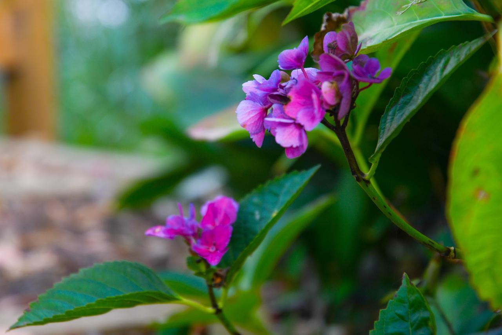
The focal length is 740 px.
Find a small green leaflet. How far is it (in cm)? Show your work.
Location: (98, 293)
Edges: (10, 327), (159, 279)
Span in the image = √((159 − 10)² + (327 − 279)²) = 157 px
True span ≈ 7.0 cm
Distance from the camera = focal length × true span / span in the image = 740 × 7.0 / 157 = 33.0 cm
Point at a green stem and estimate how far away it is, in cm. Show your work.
Location: (381, 200)
Edges: (322, 121), (451, 258)
Span in the image = √((451 − 322)² + (258 − 121)²) = 188 px
True span ≈ 7.3 cm
Distance from the camera = focal length × true span / span in the image = 740 × 7.3 / 188 = 28.7 cm
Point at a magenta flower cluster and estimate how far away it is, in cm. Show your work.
Location: (307, 90)
Edges: (247, 129), (366, 55)
Span in the image = √((366 − 247)² + (129 − 55)²) = 140 px
True span ≈ 5.4 cm
Distance from the camera = focal length × true span / span in the image = 740 × 5.4 / 140 = 28.5 cm
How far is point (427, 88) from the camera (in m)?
0.291
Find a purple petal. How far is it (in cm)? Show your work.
Location: (305, 105)
Edges: (300, 80), (310, 130)
Span in the image = √((310 − 300)² + (130 − 80)²) = 51 px
True span ≈ 1.9 cm
Distance from the camera = focal length × true span / span in the image = 740 × 1.9 / 51 = 27.6 cm
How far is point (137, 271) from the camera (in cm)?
34.3
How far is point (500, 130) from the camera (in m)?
0.249
